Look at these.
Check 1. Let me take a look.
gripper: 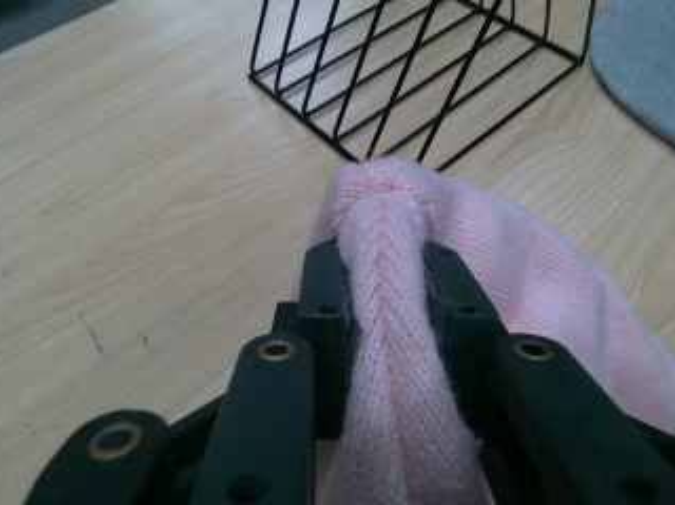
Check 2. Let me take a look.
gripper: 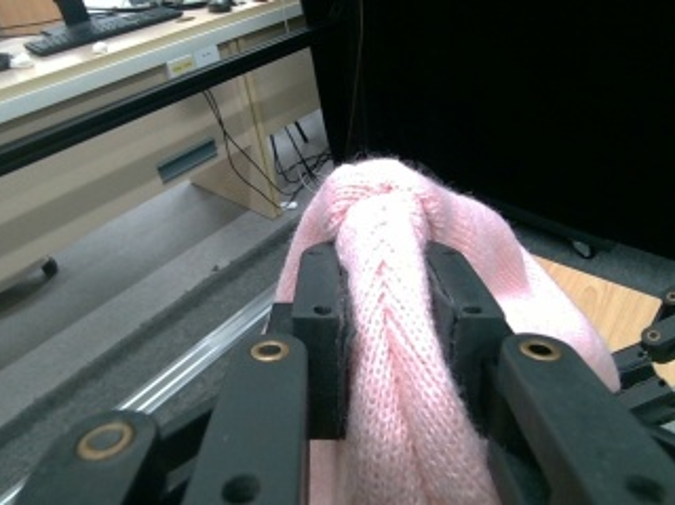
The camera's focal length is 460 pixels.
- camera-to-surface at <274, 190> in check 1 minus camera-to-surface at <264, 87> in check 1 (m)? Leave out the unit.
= -0.045
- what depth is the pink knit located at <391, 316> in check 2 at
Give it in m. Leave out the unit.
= 0.085
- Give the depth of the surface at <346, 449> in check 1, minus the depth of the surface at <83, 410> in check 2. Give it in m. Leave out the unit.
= -1.096
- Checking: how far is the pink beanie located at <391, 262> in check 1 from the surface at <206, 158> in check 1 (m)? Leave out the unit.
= 0.238
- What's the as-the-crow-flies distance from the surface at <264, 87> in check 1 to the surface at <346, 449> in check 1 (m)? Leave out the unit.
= 0.300
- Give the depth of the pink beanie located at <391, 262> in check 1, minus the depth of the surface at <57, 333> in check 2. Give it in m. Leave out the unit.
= -1.306
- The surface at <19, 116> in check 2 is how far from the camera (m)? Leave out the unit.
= 1.000
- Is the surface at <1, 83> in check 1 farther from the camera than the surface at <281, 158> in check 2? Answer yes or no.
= No
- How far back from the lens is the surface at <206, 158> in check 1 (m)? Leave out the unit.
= 0.300
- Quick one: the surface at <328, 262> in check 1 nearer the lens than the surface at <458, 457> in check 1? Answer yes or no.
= No
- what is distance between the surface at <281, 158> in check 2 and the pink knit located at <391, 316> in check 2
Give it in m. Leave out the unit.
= 2.078
